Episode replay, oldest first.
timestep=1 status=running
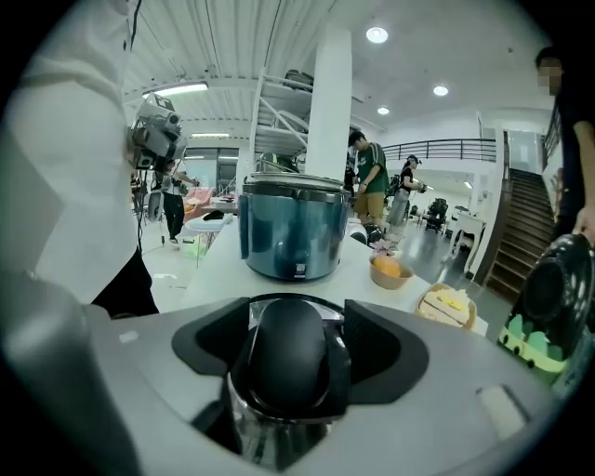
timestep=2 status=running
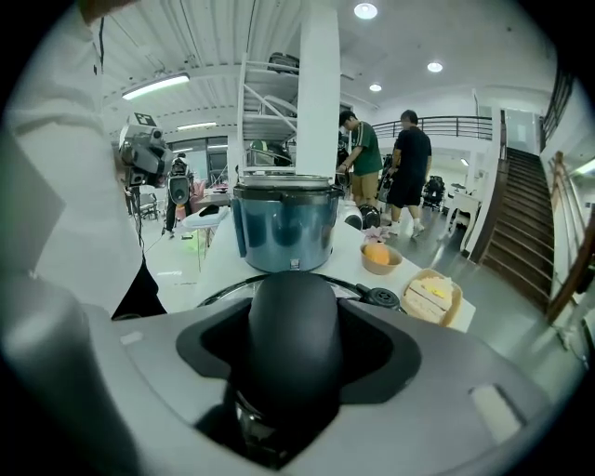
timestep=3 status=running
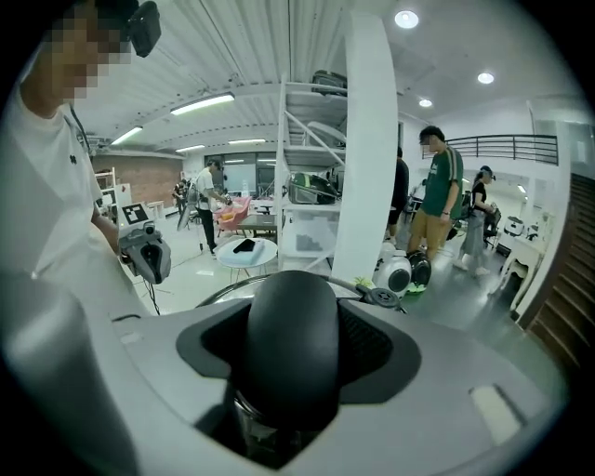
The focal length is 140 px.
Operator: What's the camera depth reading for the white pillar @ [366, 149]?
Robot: Approximately 2.2 feet.
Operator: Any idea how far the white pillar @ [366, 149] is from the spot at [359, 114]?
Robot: Just about 0.7 feet.
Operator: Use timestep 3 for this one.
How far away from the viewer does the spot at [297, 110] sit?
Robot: Somewhere near 3.3 feet.
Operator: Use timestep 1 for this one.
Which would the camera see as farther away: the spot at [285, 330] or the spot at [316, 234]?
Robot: The spot at [316, 234], by depth.
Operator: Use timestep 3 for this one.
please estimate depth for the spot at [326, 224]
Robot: Approximately 3.8 feet.
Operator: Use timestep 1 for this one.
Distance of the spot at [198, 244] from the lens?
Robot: That's 5.3 feet.
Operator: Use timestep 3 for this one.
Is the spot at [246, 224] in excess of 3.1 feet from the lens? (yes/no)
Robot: yes
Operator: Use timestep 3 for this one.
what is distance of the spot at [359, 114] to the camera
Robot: About 2.0 feet.
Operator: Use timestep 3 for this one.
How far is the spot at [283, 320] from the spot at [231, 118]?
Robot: roughly 14.5 feet
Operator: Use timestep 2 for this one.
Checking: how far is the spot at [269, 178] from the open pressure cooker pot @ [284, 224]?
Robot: Close to 0.3 feet.
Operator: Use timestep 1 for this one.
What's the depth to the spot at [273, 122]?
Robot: Close to 3.6 feet.
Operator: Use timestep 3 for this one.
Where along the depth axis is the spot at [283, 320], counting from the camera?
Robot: Roughly 0.3 feet.
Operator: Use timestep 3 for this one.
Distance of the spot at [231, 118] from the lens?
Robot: The depth is 9.2 feet.
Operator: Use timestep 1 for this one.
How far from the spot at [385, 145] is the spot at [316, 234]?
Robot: About 27.2 feet.
